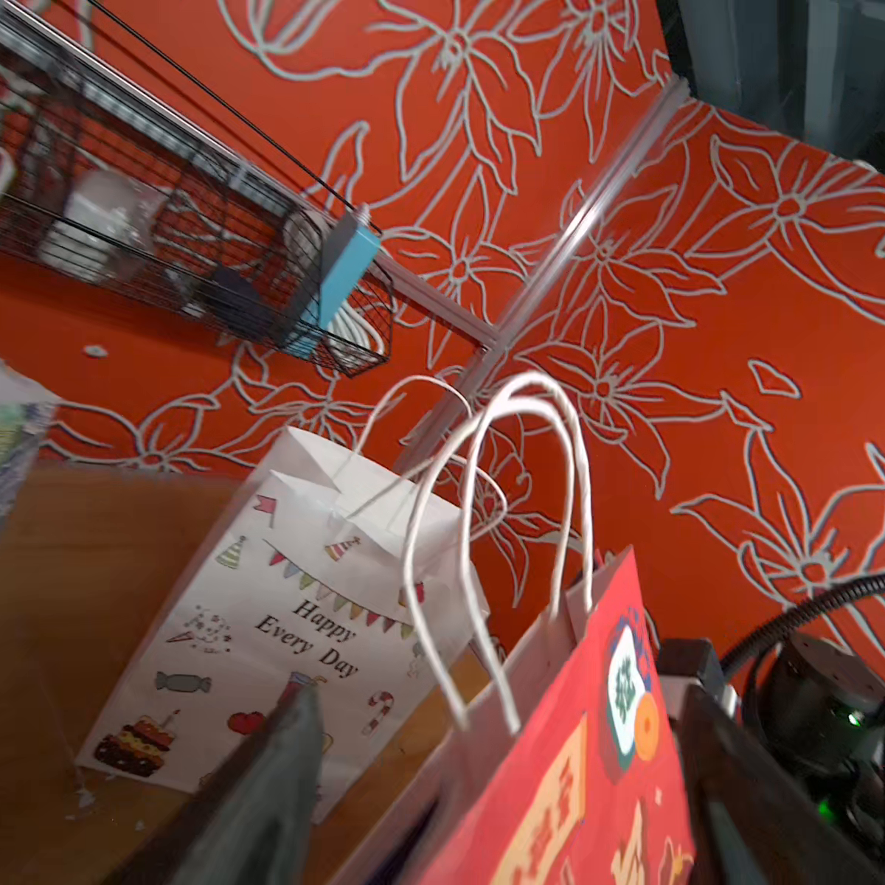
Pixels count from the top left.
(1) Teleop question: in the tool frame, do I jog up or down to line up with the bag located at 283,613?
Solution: down
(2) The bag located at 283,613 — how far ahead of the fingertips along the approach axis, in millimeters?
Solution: roughly 225 millimeters
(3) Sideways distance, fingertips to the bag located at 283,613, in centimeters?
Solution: left 16.8 centimeters
